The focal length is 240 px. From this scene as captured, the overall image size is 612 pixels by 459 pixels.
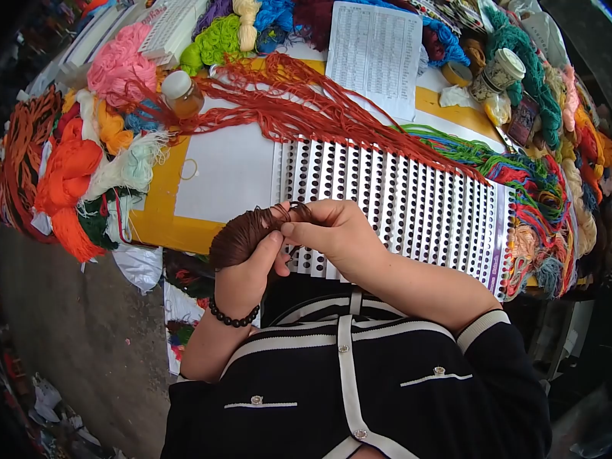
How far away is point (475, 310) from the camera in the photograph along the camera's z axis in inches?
9.66

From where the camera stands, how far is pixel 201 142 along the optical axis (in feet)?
1.442

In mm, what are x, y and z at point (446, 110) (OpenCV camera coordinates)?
(334, -289, 444)

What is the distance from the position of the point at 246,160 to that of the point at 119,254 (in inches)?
29.63

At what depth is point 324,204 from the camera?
10.28 inches

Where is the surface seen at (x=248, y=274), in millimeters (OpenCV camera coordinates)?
(-61, 47, 240)

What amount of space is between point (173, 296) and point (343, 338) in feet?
3.507

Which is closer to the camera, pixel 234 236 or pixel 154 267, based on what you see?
pixel 234 236

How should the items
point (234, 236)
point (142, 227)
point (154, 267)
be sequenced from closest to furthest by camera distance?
point (234, 236) → point (142, 227) → point (154, 267)

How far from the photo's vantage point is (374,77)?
43.7 centimetres

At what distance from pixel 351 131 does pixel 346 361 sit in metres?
0.389

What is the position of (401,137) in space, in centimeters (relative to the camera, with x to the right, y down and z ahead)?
(18.8, -18.3, 41.9)

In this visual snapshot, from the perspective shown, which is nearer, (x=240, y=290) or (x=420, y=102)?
(x=240, y=290)

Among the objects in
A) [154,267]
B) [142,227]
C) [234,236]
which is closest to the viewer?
[234,236]

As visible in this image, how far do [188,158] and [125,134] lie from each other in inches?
7.13

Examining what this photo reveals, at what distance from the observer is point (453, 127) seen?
44.4 centimetres

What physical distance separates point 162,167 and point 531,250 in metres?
0.853

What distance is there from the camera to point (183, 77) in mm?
355

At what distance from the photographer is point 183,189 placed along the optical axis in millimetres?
430

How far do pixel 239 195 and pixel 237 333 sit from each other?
0.250m

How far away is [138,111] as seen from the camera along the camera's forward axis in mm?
401

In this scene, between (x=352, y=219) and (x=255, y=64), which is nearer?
(x=352, y=219)

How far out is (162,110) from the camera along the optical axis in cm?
42.6
